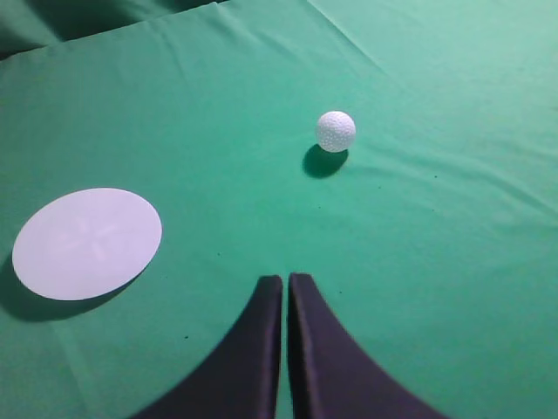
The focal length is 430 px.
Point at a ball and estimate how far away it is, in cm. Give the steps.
Pixel: (336, 131)
Opposite edges: (336, 111), (336, 152)
Apparent size = 152 - 111 = 41 px
Physical size ≈ 3.8 cm
Depth = focal length × physical size / apparent size = 430 × 3.8 / 41 = 39.9 cm
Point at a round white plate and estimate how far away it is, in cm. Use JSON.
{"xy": [91, 240], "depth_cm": 36.6}
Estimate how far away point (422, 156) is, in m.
0.41
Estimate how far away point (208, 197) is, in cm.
39.9
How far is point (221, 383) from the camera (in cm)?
6.9
